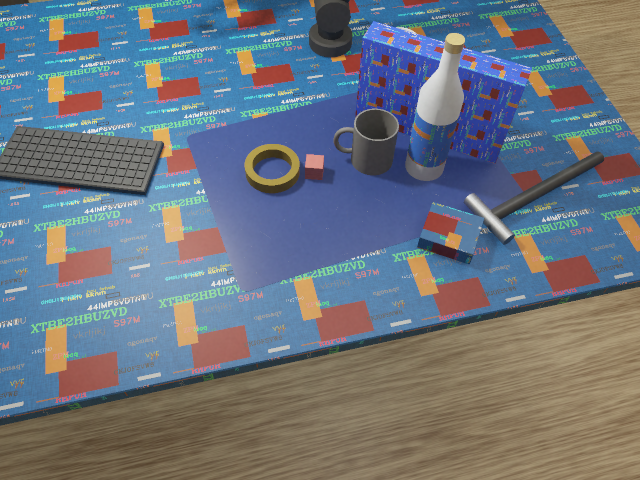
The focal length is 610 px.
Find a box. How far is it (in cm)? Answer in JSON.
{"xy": [451, 233], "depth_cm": 107.1}
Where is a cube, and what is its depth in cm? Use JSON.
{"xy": [314, 167], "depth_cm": 115.0}
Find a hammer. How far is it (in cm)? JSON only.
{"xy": [527, 197], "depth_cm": 113.2}
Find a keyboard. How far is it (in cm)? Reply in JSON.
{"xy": [80, 160], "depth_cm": 117.3}
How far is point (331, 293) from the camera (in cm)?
103.7
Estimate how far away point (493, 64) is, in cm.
107.3
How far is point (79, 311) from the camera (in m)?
1.01
